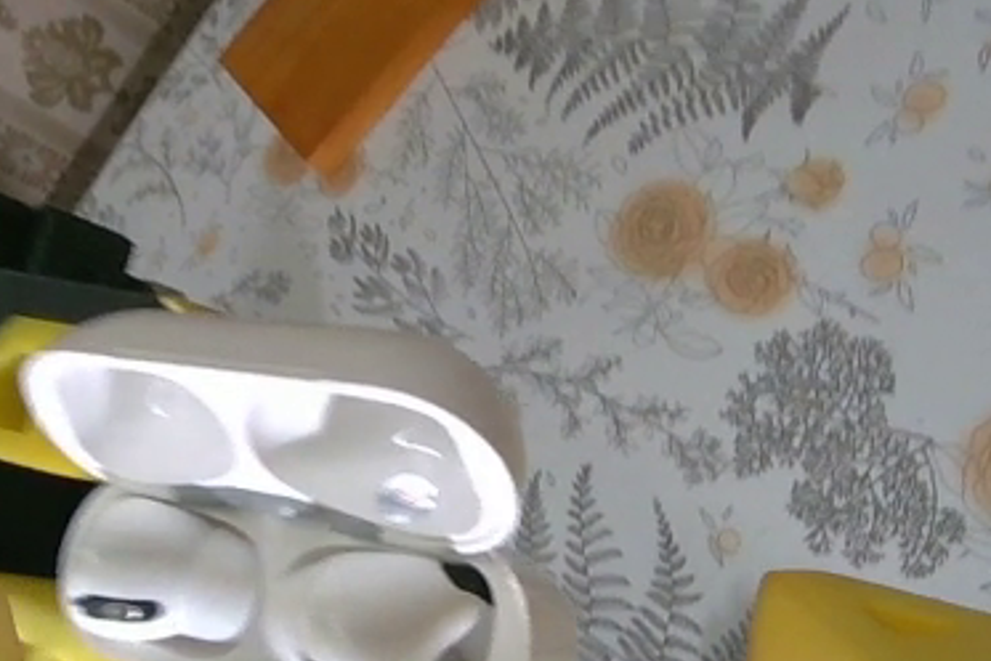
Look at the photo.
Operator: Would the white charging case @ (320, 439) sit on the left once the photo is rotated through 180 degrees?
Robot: no
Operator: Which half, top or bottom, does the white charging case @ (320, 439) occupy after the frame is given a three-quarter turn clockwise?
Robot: bottom
